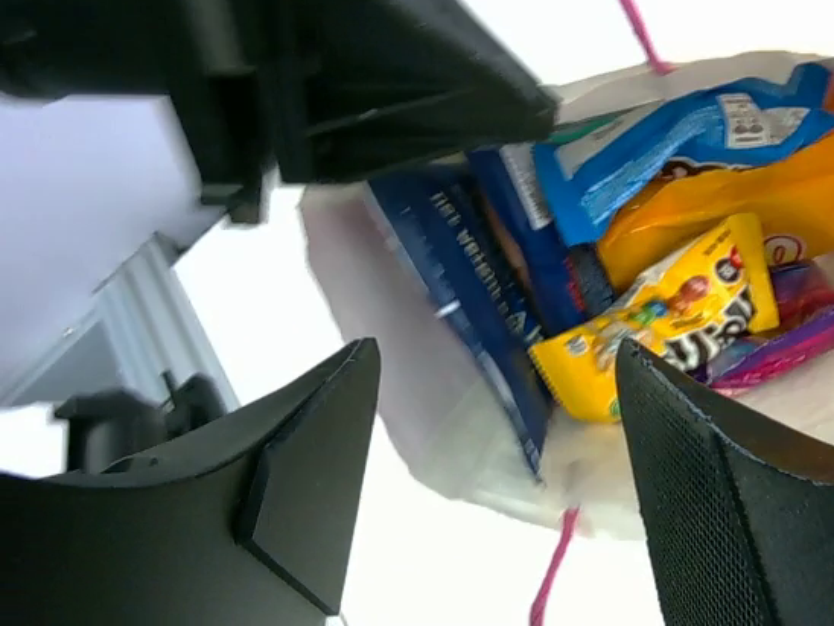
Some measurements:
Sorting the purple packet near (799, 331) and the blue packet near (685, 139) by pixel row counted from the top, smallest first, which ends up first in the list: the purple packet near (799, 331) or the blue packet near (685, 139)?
the blue packet
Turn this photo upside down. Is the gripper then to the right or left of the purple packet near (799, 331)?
right
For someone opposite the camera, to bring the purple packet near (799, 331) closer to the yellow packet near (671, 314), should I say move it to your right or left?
right
